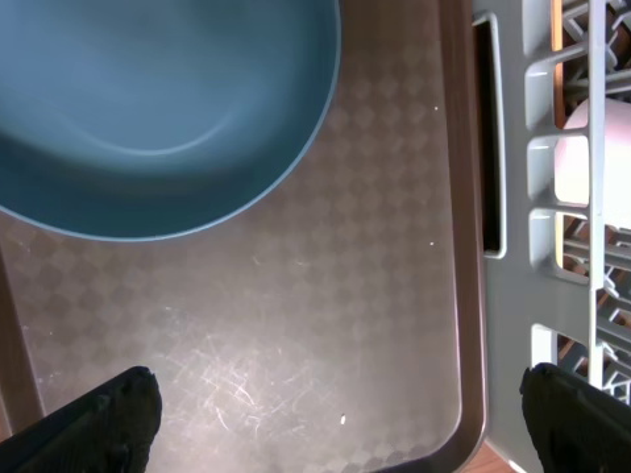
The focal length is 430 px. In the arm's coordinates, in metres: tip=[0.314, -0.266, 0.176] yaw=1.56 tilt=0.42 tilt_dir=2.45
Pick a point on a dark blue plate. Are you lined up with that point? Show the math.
Dark blue plate: pixel (119, 115)
Where the gripper would land: (258, 251)
Offset right in the picture: about -0.075 m
Offset up in the picture: about 0.080 m
Picture right, in the arm's axes = (cos(yaw), sin(yaw)) = (cos(1.56), sin(1.56)) = (0.011, 1.000)
Picture up, in the arm's axes = (-sin(yaw), cos(yaw)) = (-1.000, 0.011)
Move = offset right * picture right + offset up * picture up = -0.075 * (0.011, 1.000) + 0.080 * (-1.000, 0.011) = (-0.081, -0.074) m
New position = tip + move = (0.314, -0.266) + (-0.081, -0.074) = (0.233, -0.340) m
Distance to move = sqrt((-0.081)^2 + (-0.074)^2) = 0.110 m
Lined up (within 0.02 m)? 0.110 >= 0.02, so no
